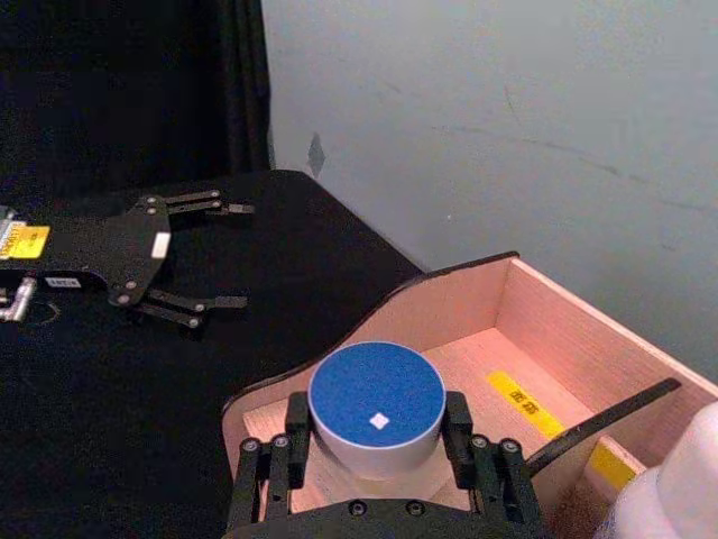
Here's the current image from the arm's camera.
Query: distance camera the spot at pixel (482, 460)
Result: Its depth is about 132 mm.
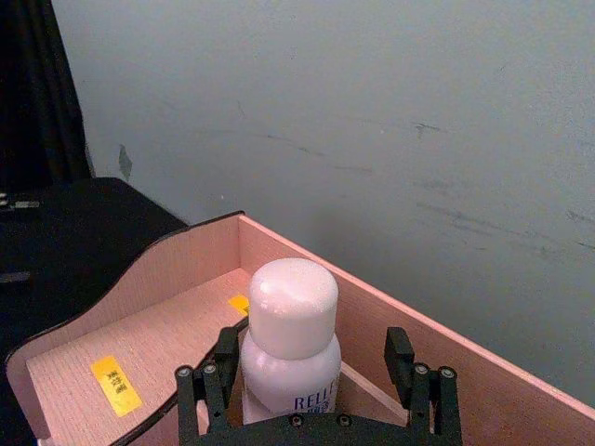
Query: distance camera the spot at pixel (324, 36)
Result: Its depth is about 314 mm.
